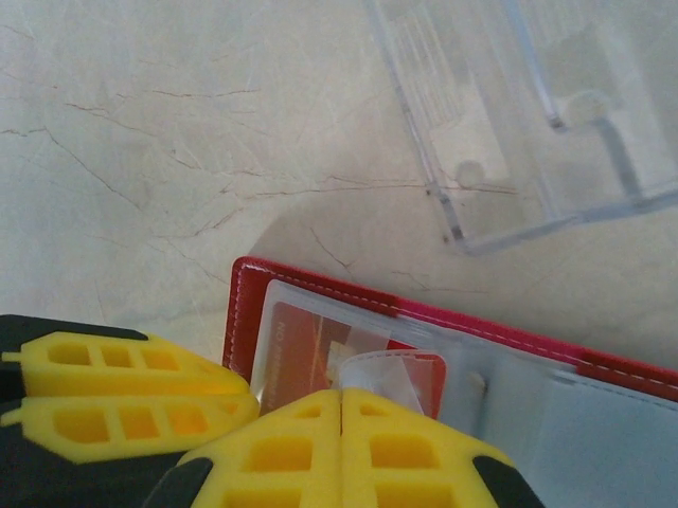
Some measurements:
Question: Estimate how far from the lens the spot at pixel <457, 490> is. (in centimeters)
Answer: 5.6

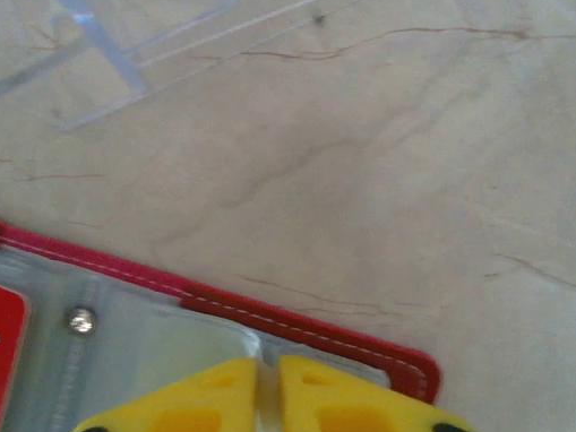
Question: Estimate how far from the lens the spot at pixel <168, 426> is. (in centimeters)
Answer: 7.0

